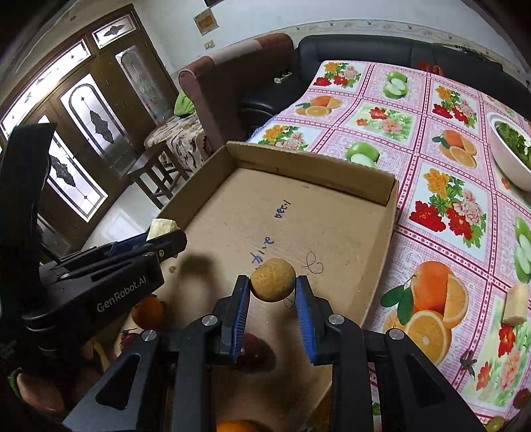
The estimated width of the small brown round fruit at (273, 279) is 3 centimeters.
